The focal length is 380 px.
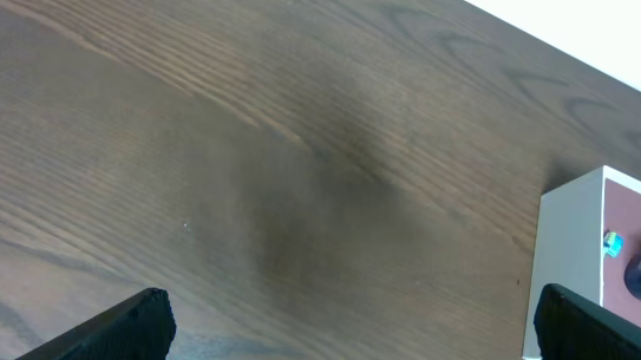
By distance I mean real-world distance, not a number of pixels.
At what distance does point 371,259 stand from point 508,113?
0.28 metres

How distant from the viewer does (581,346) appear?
0.07 meters

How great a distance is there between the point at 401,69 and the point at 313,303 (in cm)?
30.3

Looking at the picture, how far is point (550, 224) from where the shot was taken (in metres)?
0.41

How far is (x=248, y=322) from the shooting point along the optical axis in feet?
1.10

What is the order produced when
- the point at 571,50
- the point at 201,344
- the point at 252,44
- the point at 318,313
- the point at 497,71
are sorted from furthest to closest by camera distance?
the point at 571,50, the point at 497,71, the point at 252,44, the point at 318,313, the point at 201,344

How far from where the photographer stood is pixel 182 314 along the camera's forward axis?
1.075ft

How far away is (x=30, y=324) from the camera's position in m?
0.31

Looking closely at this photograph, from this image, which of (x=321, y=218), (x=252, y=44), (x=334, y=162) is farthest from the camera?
(x=252, y=44)

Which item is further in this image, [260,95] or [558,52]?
[558,52]

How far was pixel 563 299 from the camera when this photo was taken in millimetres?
78

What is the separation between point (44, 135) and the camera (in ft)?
1.18

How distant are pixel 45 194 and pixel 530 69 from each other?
0.59m

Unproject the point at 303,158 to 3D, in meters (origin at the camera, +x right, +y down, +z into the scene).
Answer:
(-0.016, -0.022, 0.403)

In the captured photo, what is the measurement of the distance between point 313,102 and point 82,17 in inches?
10.19

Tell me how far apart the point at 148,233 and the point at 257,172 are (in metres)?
0.11

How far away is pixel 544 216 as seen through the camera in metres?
0.42

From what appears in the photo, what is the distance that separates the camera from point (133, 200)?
0.35 meters

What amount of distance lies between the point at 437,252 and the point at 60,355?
36.6 centimetres

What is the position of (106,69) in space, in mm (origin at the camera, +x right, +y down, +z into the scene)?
(-215, -113, 398)

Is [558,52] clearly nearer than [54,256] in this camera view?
No

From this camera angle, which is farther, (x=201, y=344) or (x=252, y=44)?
(x=252, y=44)

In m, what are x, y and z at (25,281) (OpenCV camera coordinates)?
(-0.231, 0.079, 0.316)
